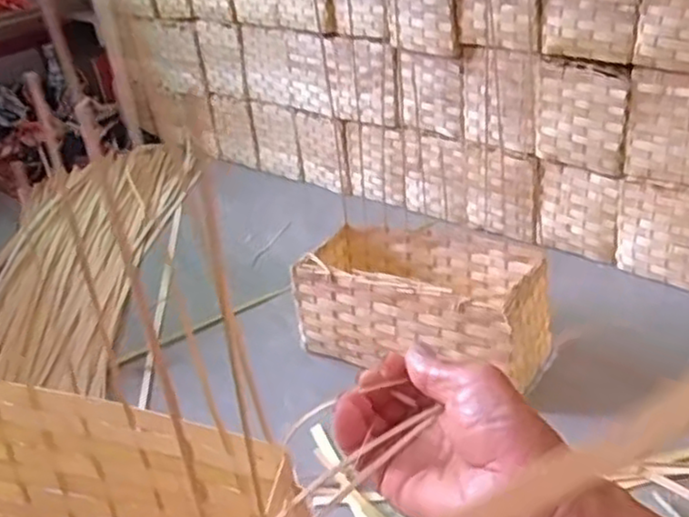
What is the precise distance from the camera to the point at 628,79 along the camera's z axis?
131.0 centimetres

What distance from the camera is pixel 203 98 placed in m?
2.201

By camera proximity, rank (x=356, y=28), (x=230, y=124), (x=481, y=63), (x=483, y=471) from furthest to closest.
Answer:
(x=230, y=124) > (x=356, y=28) > (x=481, y=63) > (x=483, y=471)

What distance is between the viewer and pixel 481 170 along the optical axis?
161.6 centimetres

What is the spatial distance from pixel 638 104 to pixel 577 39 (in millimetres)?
168

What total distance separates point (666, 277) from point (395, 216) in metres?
0.676

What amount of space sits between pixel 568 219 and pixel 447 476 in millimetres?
1278

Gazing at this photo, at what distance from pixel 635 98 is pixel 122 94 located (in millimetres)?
1797

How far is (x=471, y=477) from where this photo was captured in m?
0.316

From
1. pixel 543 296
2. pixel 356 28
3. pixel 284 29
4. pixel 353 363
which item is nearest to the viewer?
pixel 543 296

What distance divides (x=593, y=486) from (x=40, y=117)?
254.2cm

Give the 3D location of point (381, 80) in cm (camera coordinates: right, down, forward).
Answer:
(8.9, -43.1, 169.4)

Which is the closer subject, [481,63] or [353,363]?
[353,363]

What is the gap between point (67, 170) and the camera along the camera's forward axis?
242.3cm

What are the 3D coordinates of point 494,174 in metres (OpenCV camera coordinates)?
(0.342, -0.190, 1.590)

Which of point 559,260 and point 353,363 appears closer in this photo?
point 353,363

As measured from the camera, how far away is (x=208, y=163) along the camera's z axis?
2.298 meters

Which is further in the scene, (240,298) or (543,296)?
(240,298)

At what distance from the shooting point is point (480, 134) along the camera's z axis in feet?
5.192

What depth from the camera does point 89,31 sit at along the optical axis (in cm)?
249.8

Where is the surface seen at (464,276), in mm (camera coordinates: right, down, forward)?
(230, 35, 1337)

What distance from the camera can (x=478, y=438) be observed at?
0.320 m

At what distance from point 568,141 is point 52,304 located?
120.3cm
